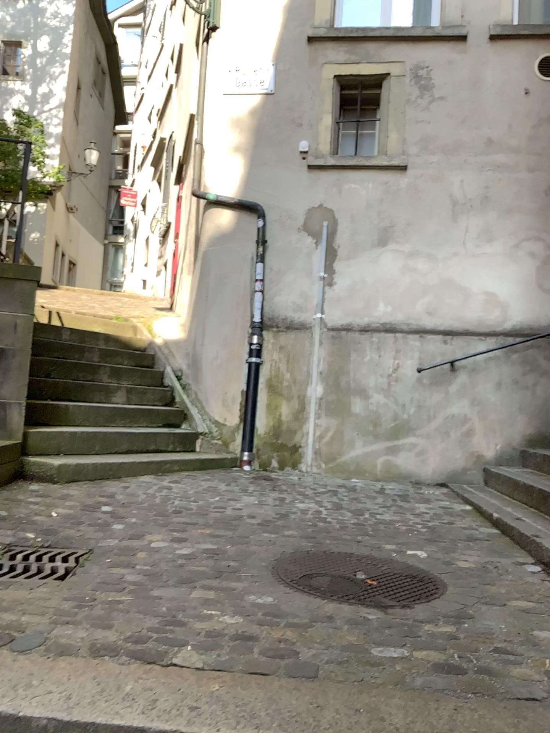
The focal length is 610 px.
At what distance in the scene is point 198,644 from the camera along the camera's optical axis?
1.76 metres

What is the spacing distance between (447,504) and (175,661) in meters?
2.79

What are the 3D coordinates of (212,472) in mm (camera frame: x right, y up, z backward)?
(-512, -862, -4871)

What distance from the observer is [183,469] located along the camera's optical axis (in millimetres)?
4836

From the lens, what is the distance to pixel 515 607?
7.34ft

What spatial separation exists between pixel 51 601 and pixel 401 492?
2.91m

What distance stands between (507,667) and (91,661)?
3.81ft

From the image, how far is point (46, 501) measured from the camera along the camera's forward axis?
11.5 ft

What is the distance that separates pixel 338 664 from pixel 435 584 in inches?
34.1

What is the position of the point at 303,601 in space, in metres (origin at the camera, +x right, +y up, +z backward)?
(0.10, -0.84, -2.16)

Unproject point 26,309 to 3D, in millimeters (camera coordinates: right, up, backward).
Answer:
(-1717, 378, -4188)

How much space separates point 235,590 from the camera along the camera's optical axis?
2230 mm

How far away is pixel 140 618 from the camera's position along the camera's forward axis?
192 cm

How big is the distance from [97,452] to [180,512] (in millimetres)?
1216

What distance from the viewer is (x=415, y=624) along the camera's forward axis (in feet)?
6.61

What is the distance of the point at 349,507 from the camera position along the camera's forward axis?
12.6ft

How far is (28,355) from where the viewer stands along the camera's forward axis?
4.32 metres
